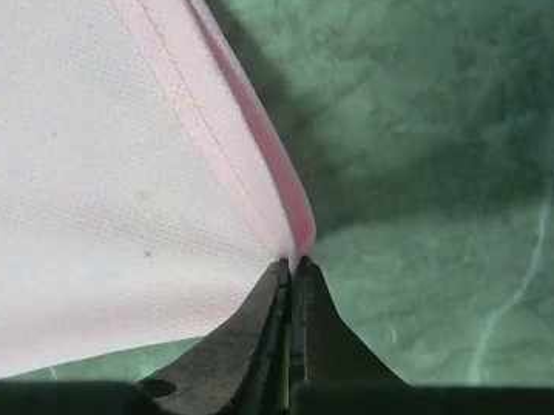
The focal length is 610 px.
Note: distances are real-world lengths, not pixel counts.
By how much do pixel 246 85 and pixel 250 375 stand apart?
8.2cm

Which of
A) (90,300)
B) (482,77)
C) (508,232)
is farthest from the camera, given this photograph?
(90,300)

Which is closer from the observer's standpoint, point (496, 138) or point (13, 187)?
point (496, 138)

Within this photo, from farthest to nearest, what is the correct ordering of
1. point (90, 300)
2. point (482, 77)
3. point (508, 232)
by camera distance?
point (90, 300) > point (508, 232) > point (482, 77)

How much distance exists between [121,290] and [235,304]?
1.32 inches

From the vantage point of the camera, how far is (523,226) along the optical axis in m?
0.156

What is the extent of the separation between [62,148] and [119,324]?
0.192 feet

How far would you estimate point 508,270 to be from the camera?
164 mm

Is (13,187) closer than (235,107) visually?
No

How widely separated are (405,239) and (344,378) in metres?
0.089

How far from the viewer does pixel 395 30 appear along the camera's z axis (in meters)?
0.135

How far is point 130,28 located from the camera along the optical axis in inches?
5.55

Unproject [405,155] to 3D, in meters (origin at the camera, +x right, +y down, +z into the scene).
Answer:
(0.032, -0.013, 0.150)

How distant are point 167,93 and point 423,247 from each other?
0.078 metres

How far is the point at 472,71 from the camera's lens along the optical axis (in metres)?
0.137

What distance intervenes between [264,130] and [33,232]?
2.91 inches

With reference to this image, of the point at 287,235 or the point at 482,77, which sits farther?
the point at 287,235

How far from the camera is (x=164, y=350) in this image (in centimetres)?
19.9

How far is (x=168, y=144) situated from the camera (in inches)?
6.13

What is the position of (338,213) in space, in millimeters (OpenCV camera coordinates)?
(17, 2, 162)

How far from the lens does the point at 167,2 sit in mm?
136

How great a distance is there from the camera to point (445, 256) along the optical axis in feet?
0.540

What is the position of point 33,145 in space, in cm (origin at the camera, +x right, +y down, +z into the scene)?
(-6.3, -1.6, 16.0)
